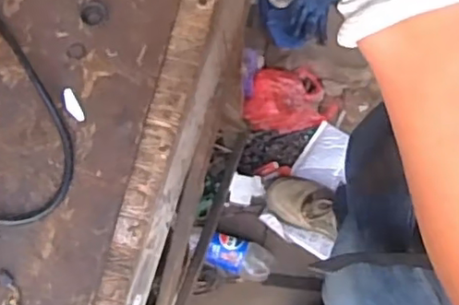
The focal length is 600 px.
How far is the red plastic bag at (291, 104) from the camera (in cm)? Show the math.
Endpoints: (243, 100), (339, 101)
Physical size: about 21.8 cm
Apparent size = sqrt((339 - 243)^2 + (101 - 100)^2) = 96 px
Distance = focal length * physical size / apparent size = 600 * 21.8 / 96 = 136.2 cm
